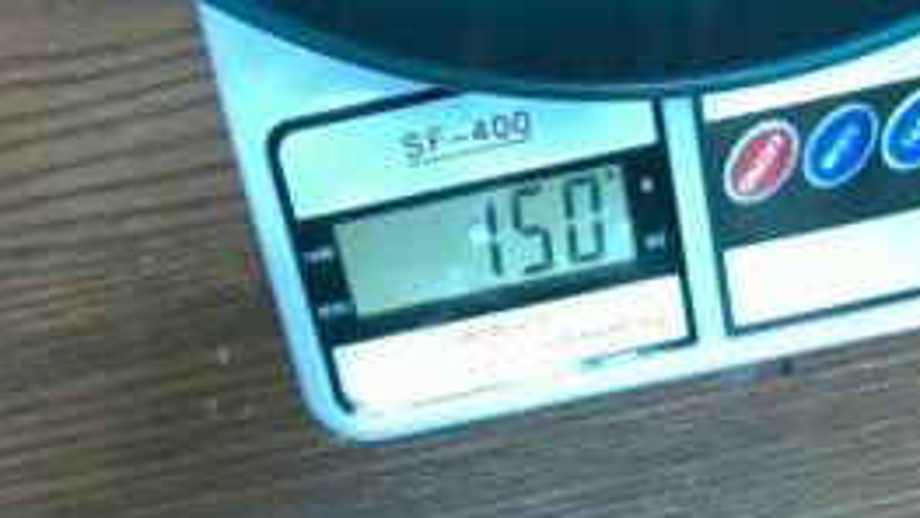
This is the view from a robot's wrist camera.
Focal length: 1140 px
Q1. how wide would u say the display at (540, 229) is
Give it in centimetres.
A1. 1.8 centimetres.

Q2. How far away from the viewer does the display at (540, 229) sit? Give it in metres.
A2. 0.205 metres.

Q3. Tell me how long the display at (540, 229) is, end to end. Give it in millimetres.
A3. 52 millimetres.

